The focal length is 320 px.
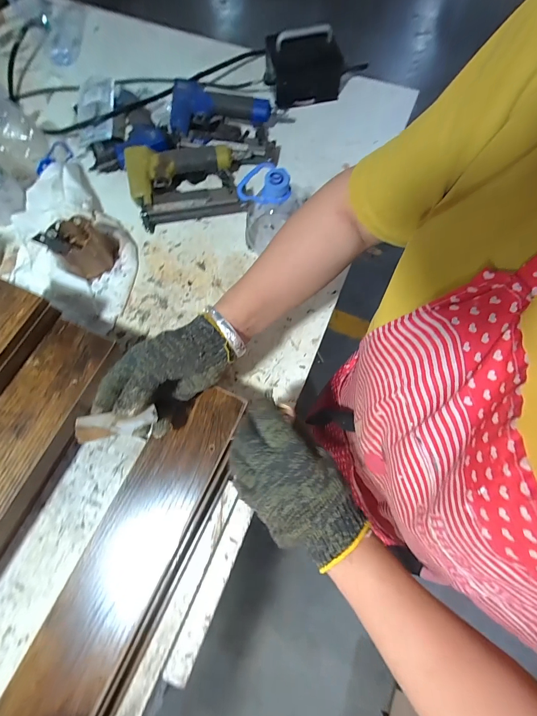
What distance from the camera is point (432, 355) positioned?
0.693ft

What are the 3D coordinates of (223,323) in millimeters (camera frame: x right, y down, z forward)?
(-46, -35, 321)

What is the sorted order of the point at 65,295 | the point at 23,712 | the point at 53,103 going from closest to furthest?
the point at 23,712, the point at 65,295, the point at 53,103

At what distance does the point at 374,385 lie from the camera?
0.846ft

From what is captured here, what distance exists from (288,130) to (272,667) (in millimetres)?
1587

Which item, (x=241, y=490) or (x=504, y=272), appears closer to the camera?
(x=504, y=272)

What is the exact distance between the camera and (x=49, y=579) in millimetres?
362

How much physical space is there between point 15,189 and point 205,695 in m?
1.525

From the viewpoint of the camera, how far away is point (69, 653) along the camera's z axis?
0.302 meters

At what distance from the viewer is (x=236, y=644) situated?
1.112 m

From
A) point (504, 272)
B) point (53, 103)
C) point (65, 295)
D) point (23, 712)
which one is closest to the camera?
point (504, 272)

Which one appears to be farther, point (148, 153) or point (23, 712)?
point (148, 153)

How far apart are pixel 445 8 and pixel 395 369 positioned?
2.569 metres

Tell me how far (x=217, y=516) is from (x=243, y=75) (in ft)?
2.701

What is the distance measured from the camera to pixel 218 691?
1071mm

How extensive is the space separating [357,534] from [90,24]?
1173 mm

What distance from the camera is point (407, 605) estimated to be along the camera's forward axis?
238 mm

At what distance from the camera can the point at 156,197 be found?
0.526 metres

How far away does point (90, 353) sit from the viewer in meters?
0.388

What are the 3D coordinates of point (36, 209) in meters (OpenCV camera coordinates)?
(-0.391, -0.250, 0.535)

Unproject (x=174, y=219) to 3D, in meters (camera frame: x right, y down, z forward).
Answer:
(-0.160, -0.236, 0.542)

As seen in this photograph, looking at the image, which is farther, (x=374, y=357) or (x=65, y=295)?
(x=65, y=295)

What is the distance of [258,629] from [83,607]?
1.090 meters
